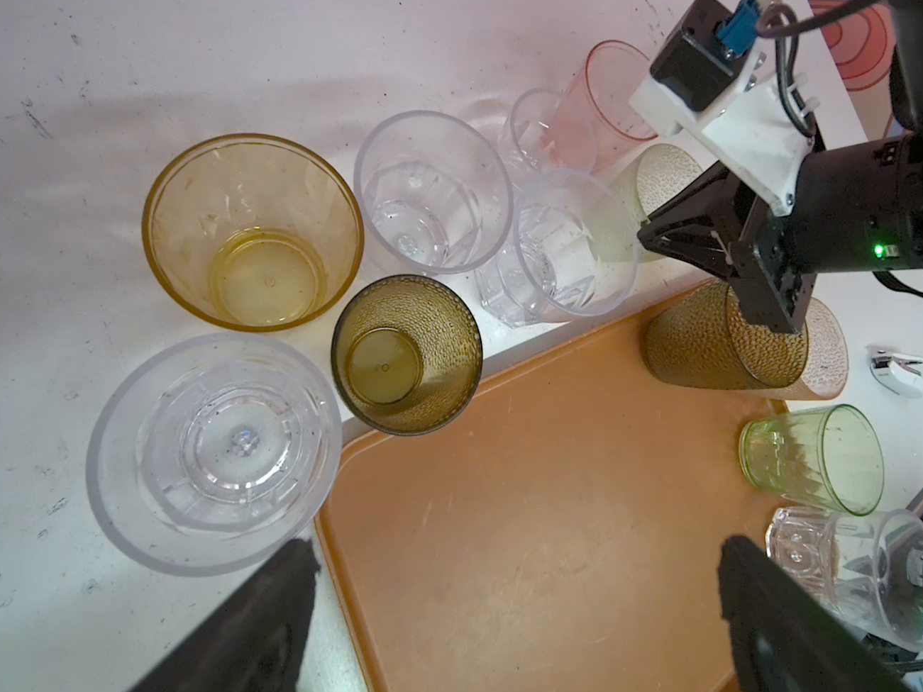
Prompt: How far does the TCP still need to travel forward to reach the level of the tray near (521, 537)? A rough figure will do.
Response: 6 inches

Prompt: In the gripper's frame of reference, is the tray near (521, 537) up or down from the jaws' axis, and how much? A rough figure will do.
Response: down by 7 inches

